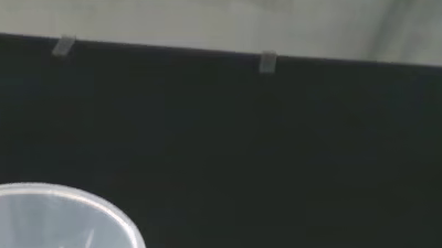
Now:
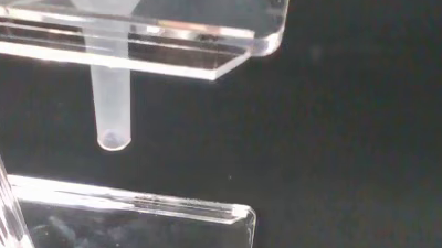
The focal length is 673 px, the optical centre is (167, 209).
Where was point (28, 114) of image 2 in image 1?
out of view
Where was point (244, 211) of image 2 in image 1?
out of view
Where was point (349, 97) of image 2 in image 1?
out of view
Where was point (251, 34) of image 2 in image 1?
out of view
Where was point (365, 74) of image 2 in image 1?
out of view
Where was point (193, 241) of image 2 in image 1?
out of view
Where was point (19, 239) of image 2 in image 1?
out of view
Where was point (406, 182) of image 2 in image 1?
out of view
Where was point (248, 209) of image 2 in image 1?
out of view
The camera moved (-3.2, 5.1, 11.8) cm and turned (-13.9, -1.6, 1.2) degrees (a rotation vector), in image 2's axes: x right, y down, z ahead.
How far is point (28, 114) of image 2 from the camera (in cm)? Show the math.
Same point in image 1: out of view, so can't triangulate
Estimated depth ≈ 36.2 cm
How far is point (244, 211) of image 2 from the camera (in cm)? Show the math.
Same point in image 1: out of view, so can't triangulate
Estimated depth ≈ 31.8 cm
